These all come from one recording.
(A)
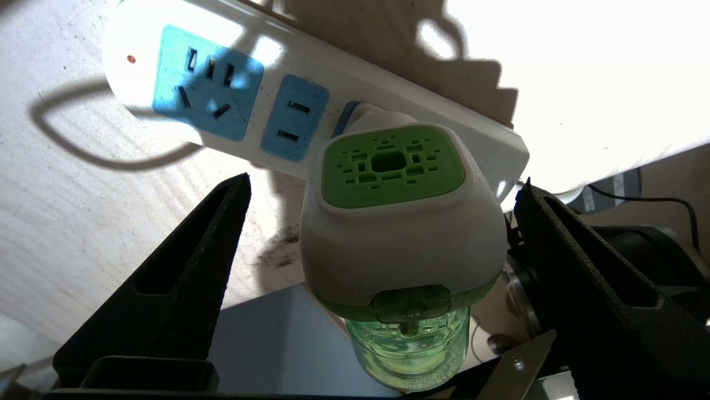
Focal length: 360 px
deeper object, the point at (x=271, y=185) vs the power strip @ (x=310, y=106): the point at (x=271, y=185)
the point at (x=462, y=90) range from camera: 17.0 cm
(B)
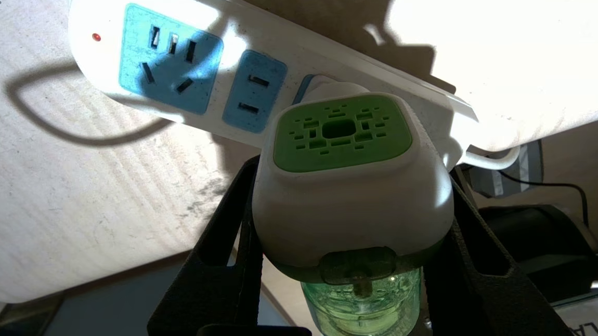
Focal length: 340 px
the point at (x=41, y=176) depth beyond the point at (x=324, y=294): 10.2 cm
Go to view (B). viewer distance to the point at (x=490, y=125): 20.1 cm
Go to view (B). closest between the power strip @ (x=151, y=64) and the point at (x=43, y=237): the power strip @ (x=151, y=64)
